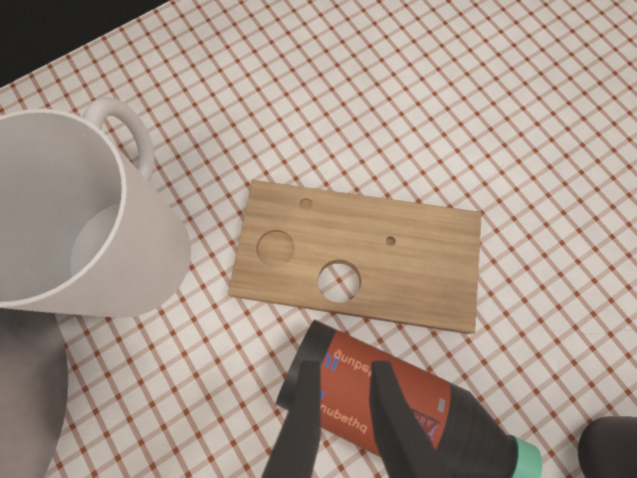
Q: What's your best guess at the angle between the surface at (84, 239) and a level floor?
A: 0°.
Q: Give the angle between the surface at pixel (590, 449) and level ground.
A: 84°.
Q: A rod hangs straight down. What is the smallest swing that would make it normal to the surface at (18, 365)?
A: 89°.
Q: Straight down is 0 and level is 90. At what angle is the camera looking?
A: 16°.
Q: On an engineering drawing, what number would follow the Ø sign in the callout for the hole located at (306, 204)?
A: 0.4 in.
